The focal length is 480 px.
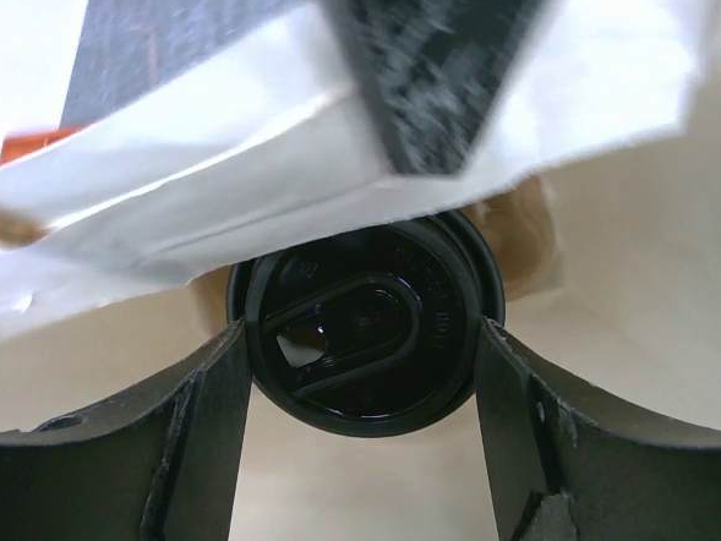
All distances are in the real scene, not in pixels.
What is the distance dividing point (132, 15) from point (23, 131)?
7.78 inches

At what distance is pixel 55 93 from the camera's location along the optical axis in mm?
625

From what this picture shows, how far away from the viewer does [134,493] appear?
0.221ft

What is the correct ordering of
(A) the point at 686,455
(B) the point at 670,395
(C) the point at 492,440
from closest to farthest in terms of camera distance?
(A) the point at 686,455 < (C) the point at 492,440 < (B) the point at 670,395

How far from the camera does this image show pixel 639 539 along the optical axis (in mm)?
59

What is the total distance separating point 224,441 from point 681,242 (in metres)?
0.295

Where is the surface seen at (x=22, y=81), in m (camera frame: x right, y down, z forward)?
(-0.415, -0.232, 0.594)

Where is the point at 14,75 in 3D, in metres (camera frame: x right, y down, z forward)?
(-0.419, -0.236, 0.585)

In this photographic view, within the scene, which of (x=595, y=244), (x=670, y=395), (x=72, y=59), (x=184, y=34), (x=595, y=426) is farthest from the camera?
(x=72, y=59)

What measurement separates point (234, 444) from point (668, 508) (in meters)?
0.091

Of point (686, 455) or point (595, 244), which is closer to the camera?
point (686, 455)

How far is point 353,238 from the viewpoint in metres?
0.138

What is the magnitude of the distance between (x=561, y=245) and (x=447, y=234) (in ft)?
0.687

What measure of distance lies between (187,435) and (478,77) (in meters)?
0.076

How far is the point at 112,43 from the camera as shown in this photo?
59.4 cm

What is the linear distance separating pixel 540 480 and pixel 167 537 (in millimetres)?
65

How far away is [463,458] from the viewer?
12.82 inches

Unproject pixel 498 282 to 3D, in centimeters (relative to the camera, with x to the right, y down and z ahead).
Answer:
(4.2, 0.3, 14.4)

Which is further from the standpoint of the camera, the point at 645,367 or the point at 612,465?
the point at 645,367

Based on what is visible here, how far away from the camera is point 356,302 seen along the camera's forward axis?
14.2cm

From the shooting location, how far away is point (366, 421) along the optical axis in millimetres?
146

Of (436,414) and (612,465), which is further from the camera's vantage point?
(436,414)

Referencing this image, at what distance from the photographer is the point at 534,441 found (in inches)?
3.53
